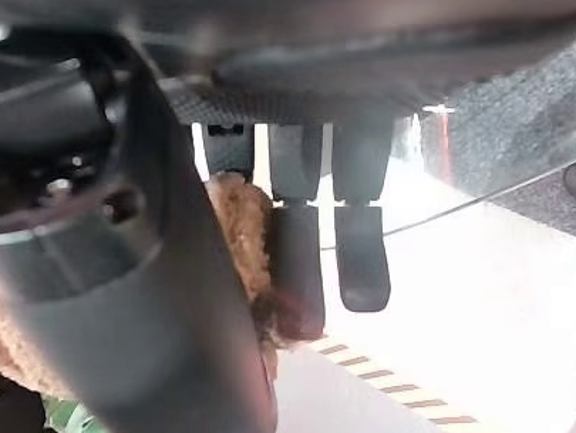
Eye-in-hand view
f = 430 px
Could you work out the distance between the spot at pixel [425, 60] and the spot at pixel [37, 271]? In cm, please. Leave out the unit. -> 5.8
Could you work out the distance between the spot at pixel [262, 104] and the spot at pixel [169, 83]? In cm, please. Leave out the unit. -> 1.5
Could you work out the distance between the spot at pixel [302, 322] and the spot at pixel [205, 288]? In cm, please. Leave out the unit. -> 5.2
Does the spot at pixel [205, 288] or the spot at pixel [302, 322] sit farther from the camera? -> spot at pixel [302, 322]
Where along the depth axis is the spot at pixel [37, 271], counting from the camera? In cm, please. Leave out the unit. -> 5.6
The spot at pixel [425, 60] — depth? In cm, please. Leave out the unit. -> 5.7
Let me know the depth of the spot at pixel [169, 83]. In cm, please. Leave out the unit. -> 6.6
